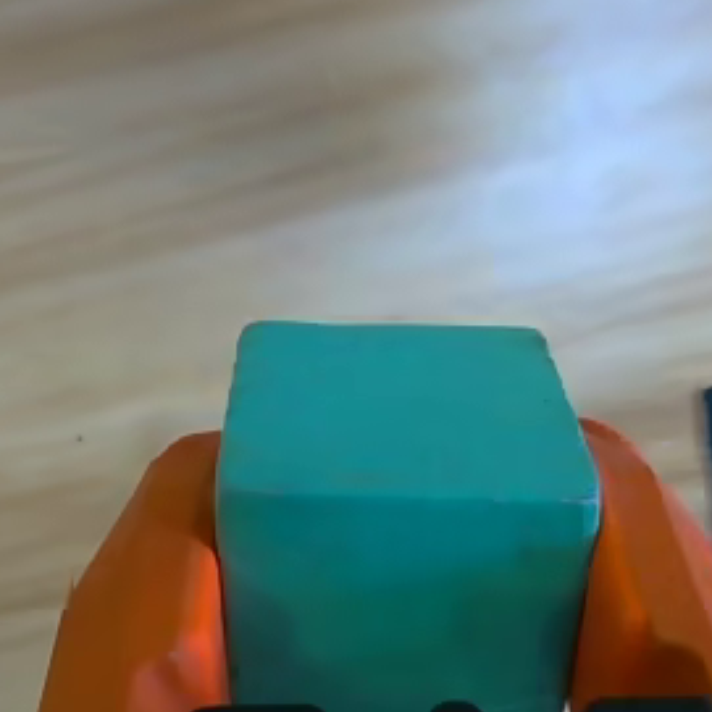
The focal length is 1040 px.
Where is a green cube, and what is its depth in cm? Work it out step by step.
Pixel: (405, 484)
Endpoints: (219, 529), (597, 529)
Apparent span = 597 − 219 = 378 px
Real span ≈ 4.0 cm
Distance = focal length × real span / apparent span = 1040 × 4.0 / 378 = 11.0 cm
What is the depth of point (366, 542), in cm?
11.2
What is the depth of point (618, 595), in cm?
10.5
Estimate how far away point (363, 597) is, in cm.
11.6
